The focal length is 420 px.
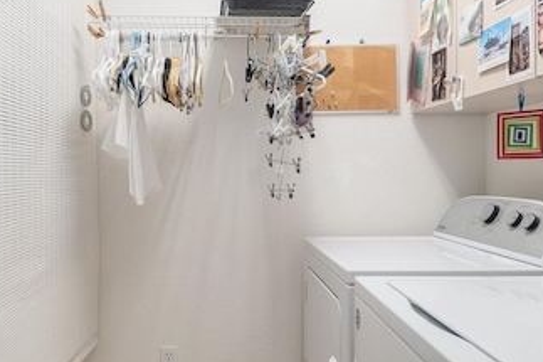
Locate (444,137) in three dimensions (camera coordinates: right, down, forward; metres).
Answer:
(0.75, -0.20, 2.02)

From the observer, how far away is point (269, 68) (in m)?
1.63

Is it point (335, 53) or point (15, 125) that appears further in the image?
point (335, 53)

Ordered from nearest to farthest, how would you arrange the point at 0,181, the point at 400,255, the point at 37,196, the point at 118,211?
1. the point at 0,181
2. the point at 37,196
3. the point at 400,255
4. the point at 118,211

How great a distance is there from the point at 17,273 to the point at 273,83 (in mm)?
1076

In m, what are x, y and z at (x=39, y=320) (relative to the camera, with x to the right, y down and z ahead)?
(-0.72, 0.43, 1.23)

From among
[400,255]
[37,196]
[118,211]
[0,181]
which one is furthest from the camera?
[118,211]

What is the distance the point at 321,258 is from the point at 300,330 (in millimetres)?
614

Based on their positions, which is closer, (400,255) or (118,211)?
(400,255)

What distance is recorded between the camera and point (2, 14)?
1.01m

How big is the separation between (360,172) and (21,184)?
54.9 inches

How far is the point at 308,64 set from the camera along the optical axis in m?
1.66

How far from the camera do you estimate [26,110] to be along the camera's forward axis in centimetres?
115

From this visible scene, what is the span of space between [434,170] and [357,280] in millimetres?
1036

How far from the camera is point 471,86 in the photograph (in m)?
1.48

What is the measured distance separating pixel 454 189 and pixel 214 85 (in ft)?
3.86

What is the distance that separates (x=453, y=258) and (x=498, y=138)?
768mm

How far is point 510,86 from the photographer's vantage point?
1.34 m

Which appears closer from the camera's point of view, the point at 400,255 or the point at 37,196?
the point at 37,196

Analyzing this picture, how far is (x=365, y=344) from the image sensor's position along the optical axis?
106 centimetres

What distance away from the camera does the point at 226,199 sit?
190 centimetres

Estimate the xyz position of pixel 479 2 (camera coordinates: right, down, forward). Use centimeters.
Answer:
(62, -55, 139)

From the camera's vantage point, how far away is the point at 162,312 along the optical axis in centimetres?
187
